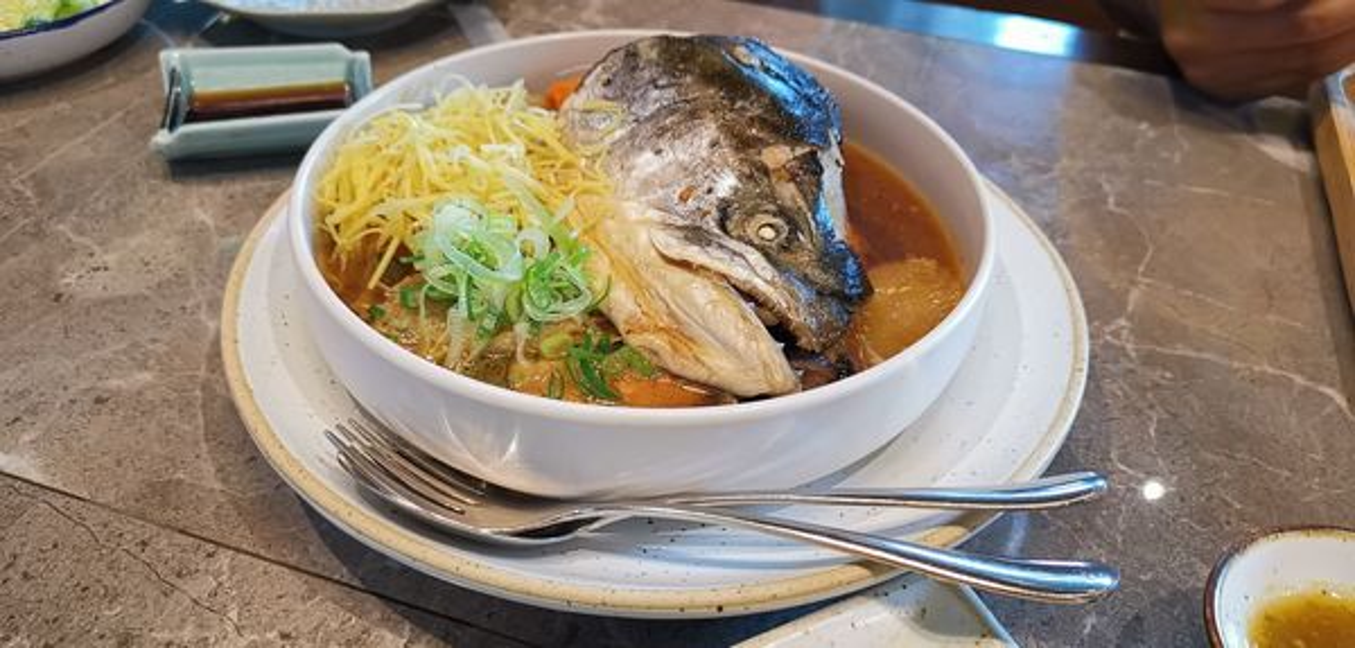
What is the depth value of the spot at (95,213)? 541mm
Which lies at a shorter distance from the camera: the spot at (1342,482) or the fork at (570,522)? the fork at (570,522)
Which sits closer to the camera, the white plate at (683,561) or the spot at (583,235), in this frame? the white plate at (683,561)
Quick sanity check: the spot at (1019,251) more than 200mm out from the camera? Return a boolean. true
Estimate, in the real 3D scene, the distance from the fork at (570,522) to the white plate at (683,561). 32mm
